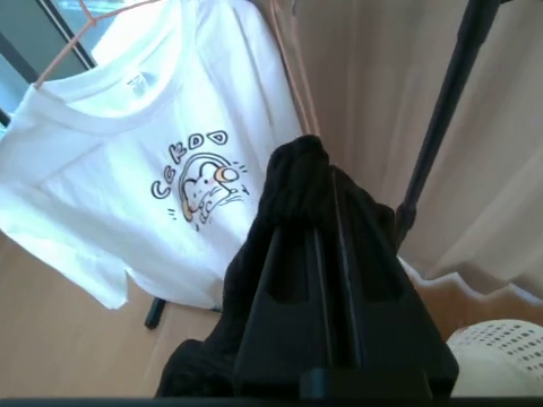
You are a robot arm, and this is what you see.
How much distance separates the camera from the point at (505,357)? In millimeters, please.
approximately 1098 millimeters
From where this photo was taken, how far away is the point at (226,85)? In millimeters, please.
approximately 565 millimeters
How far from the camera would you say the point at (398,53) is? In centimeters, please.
approximately 55.2 centimeters
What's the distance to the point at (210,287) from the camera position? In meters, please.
approximately 1.023 meters
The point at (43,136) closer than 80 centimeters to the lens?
yes
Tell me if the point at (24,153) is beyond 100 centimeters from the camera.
no
